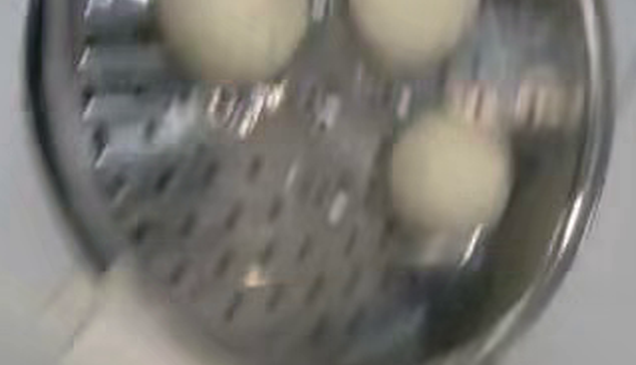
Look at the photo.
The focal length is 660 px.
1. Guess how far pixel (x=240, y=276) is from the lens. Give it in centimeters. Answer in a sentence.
In camera coordinates, pixel (x=240, y=276) has a depth of 34.1cm.
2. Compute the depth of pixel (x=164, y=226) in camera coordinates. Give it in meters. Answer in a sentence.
Relative to the camera, pixel (x=164, y=226) sits at a depth of 0.322m.
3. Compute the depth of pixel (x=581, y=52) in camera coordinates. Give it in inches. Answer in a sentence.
The camera is separated from pixel (x=581, y=52) by 15.3in.
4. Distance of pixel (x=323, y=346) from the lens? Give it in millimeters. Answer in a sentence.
In camera coordinates, pixel (x=323, y=346) has a depth of 355mm.
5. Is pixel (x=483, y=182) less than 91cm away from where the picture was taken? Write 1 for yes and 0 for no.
1
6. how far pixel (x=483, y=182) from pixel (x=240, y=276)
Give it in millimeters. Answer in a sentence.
Between pixel (x=483, y=182) and pixel (x=240, y=276), the distance is 143mm.
